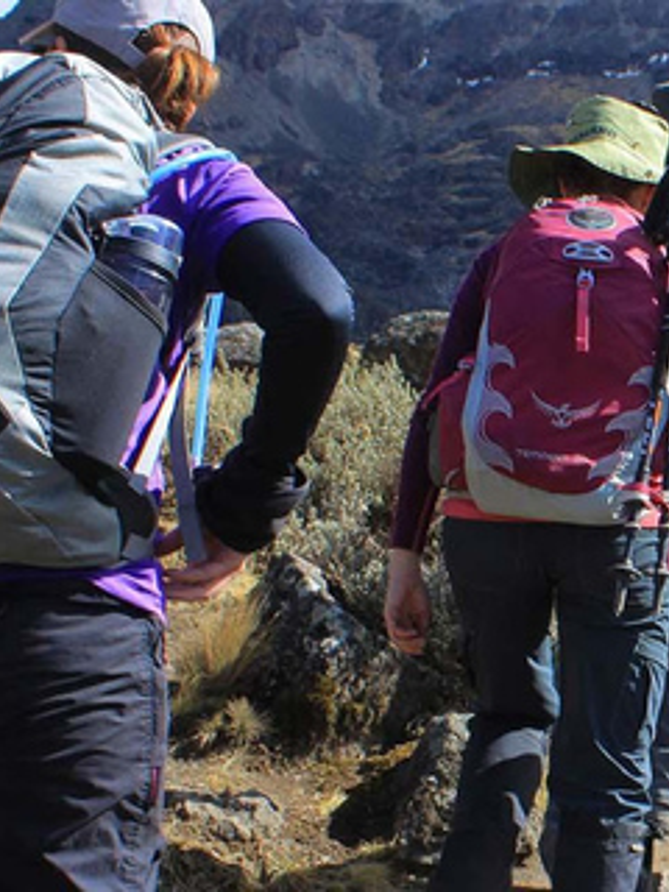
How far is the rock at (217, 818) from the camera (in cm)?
365.1
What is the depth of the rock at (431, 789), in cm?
356.2
